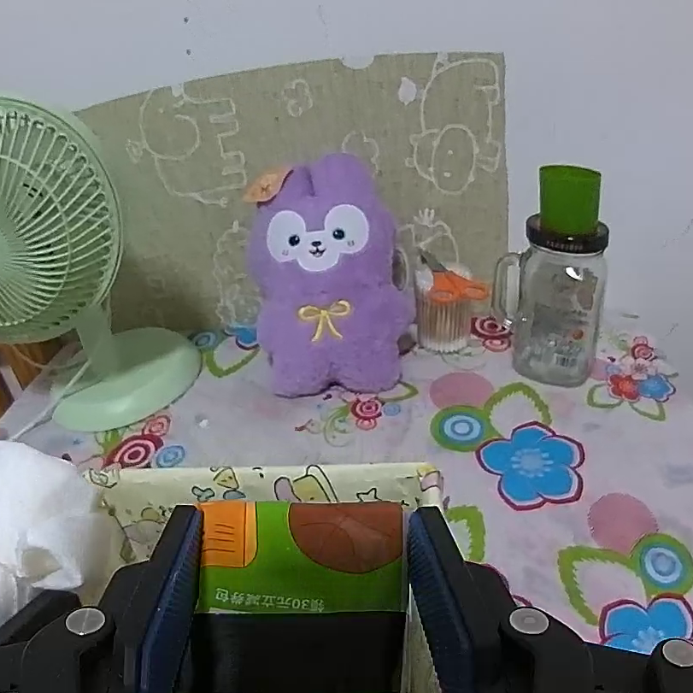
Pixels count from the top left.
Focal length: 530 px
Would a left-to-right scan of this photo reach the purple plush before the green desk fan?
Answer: no
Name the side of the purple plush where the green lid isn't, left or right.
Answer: left
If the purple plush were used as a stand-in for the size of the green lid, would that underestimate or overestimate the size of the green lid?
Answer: overestimate
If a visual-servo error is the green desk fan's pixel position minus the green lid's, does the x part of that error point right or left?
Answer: left
